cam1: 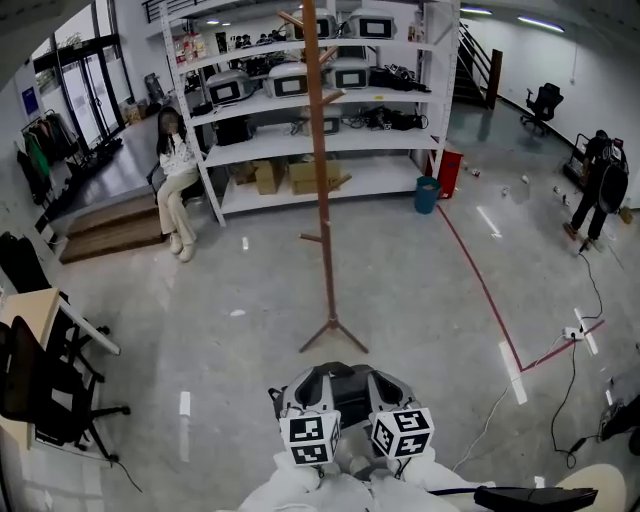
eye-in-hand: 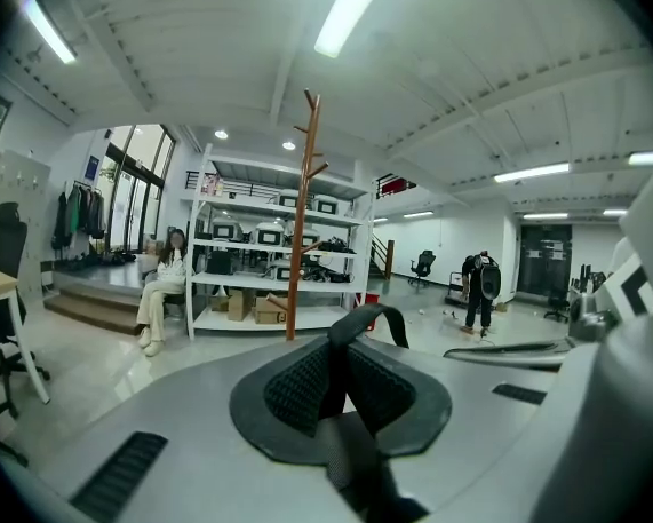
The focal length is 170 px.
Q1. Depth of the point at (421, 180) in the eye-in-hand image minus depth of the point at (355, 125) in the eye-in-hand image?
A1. Around 0.91 m deeper.

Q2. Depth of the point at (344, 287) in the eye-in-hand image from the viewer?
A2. I'd estimate 2.06 m.

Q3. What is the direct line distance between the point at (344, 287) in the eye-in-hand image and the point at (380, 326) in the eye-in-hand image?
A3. That's roughly 0.89 m.

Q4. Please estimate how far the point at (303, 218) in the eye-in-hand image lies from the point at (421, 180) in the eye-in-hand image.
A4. Close to 3.44 m.

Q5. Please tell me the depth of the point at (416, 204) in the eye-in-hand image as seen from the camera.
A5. I'd say 4.85 m.

